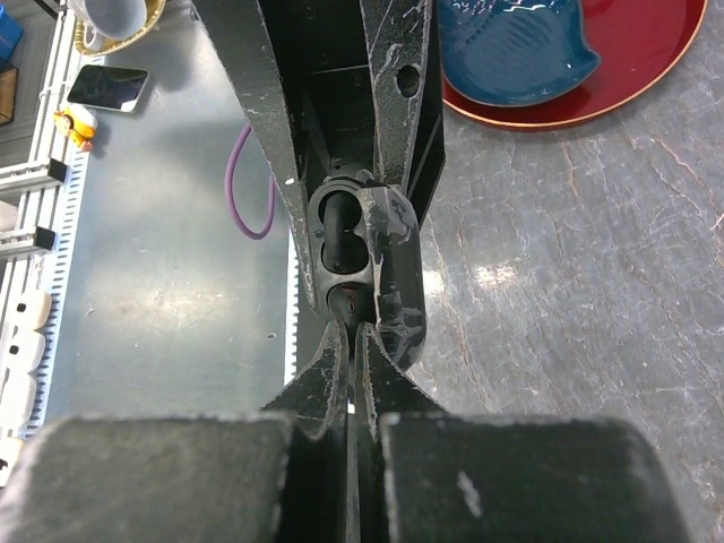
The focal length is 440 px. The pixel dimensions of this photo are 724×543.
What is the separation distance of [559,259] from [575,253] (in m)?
0.016

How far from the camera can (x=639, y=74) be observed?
446mm

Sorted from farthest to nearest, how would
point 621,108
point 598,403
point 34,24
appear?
point 34,24 > point 621,108 > point 598,403

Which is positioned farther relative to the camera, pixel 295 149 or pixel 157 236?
pixel 157 236

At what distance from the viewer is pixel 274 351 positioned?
19.43 inches

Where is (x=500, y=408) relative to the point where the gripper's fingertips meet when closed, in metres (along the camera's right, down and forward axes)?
(0.134, 0.107, 0.264)

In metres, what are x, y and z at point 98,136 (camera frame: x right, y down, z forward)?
(-0.396, -0.207, 0.664)

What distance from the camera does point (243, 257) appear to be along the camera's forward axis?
535mm

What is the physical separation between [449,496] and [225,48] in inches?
5.72

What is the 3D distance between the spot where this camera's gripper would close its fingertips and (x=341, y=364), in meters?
0.044

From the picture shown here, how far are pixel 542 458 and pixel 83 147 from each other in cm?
77.3

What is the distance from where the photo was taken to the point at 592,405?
1.286 ft

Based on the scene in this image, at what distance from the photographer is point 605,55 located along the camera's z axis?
46.4 centimetres

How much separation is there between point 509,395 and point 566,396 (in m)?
0.049

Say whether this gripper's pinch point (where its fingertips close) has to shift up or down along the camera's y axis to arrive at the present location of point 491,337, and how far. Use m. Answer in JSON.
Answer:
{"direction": "down", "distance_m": 0.043}

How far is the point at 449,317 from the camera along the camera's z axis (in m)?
0.448

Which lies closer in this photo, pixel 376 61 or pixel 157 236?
pixel 376 61

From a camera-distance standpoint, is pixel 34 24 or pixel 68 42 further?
pixel 34 24

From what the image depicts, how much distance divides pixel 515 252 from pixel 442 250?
0.073m

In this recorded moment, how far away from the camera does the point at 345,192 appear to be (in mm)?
145

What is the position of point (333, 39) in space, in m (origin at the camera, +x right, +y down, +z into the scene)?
(-0.009, -0.079, 0.149)

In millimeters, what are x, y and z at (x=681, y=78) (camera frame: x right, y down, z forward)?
(322, -194, 438)

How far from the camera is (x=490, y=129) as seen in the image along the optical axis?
19.11 inches

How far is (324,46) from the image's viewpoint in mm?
152

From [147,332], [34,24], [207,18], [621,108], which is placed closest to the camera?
[207,18]

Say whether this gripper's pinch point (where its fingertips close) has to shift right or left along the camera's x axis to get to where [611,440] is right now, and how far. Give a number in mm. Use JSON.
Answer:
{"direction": "right", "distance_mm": 21}

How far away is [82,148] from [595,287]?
0.703 metres
